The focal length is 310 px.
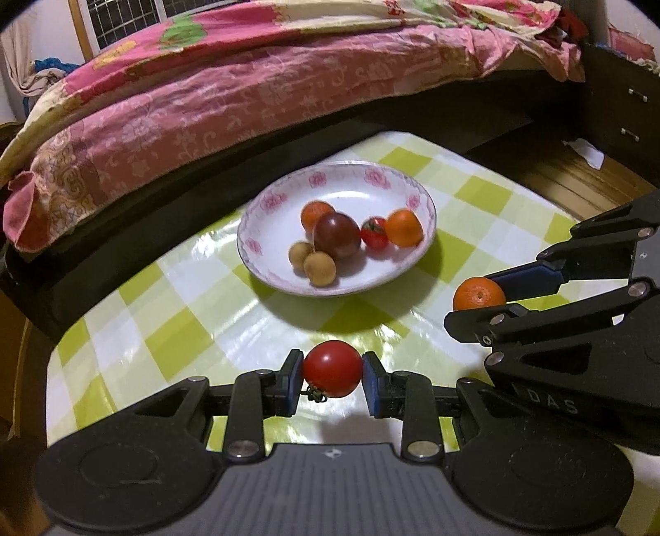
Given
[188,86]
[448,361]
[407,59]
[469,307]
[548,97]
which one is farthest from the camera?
[548,97]

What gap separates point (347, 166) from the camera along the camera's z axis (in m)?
0.32

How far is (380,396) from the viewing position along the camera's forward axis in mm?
102

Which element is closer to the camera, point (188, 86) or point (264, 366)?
point (264, 366)

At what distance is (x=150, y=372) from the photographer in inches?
8.62

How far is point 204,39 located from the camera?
287mm

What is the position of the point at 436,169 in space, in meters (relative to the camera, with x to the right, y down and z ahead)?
(0.126, -0.141, 0.338)

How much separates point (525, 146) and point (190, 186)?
1.11 m

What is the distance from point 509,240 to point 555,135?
120.6 cm

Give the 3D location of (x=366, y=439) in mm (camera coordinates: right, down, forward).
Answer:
(22, 96, 175)

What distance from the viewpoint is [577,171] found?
2.513ft

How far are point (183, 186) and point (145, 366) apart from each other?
0.647 feet

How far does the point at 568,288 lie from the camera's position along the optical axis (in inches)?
8.39

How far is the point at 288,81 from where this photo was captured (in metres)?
0.30

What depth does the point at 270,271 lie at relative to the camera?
0.25 meters

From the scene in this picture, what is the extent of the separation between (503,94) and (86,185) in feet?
2.57

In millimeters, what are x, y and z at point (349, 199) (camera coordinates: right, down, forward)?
(18, -91, 314)

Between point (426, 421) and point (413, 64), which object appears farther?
point (413, 64)

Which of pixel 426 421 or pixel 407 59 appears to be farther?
pixel 407 59

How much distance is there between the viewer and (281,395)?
10.0 cm

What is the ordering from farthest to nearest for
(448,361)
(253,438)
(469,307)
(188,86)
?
(188,86)
(448,361)
(469,307)
(253,438)

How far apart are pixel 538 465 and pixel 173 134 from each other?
361mm

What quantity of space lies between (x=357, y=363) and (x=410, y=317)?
0.333 ft
